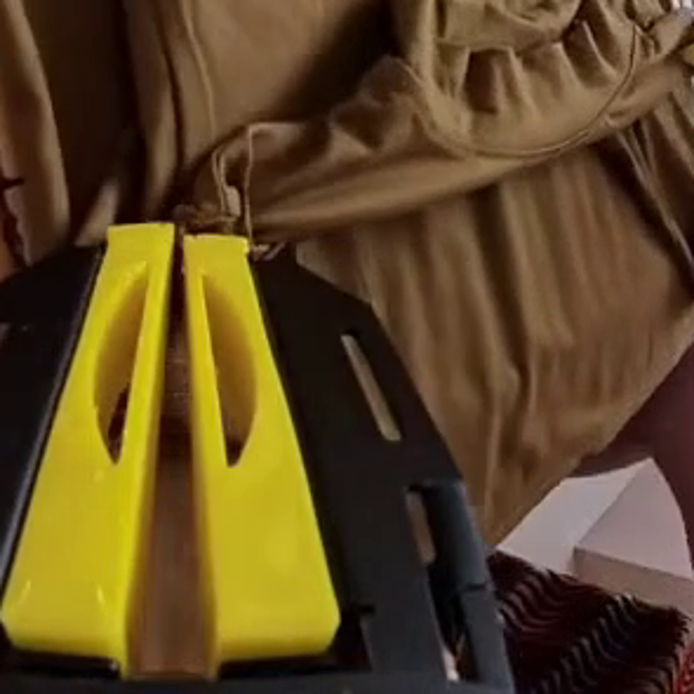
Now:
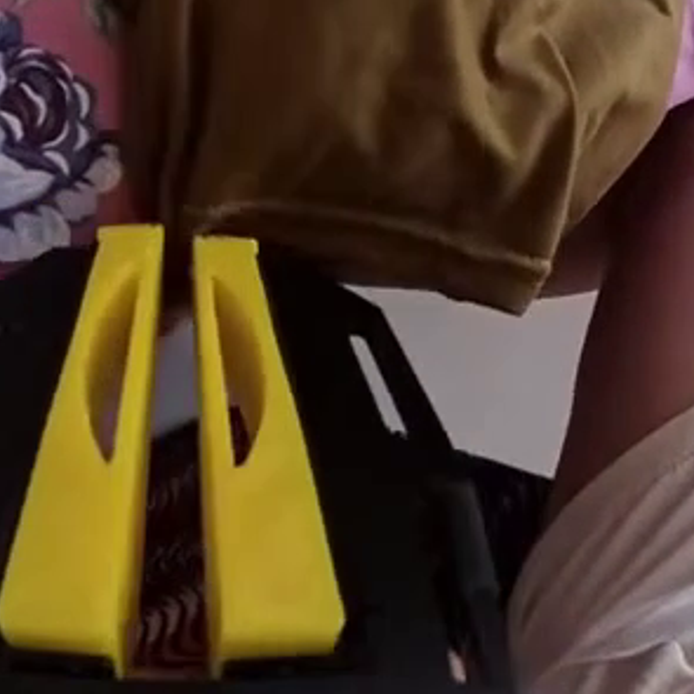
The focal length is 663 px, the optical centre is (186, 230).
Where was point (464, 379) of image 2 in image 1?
hidden
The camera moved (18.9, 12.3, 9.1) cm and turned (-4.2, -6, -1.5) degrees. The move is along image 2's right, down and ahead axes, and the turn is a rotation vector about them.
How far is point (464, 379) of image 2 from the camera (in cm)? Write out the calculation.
Same point in image 1: hidden, so can't triangulate
Depth ~ 94.2 cm
